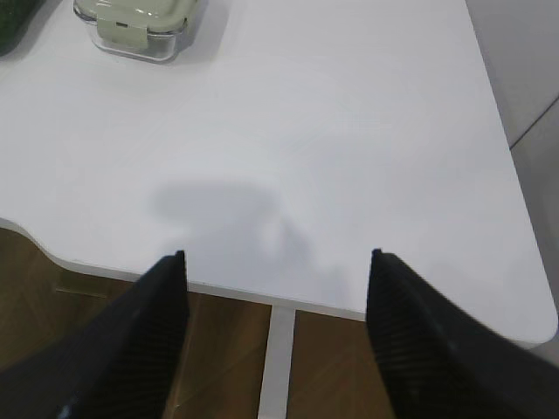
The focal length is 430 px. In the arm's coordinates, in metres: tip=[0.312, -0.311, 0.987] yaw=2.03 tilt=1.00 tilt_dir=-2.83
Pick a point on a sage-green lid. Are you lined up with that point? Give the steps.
Sage-green lid: at (155, 17)
Where the gripper would land, going straight down: (207, 388)
Gap right in the image ~ -0.073 m
Gap up in the image ~ 0.304 m
Image right, in the arm's axes = (cos(yaw), sin(yaw)) = (cos(2.03), sin(2.03)) = (-0.443, 0.896)
Image up, in the arm's axes = (-sin(yaw), cos(yaw)) = (-0.896, -0.443)
Move = gap right * image right + gap up * image up = -0.073 * (-0.443, 0.896) + 0.304 * (-0.896, -0.443) = (-0.240, -0.200) m
Goal = tip + move = (0.312, -0.311) + (-0.240, -0.200) = (0.072, -0.511) m
Distance to move = sqrt((-0.240)**2 + (-0.200)**2) = 0.312 m
Lined up (within 0.02 m)? 0.312 >= 0.02, so no
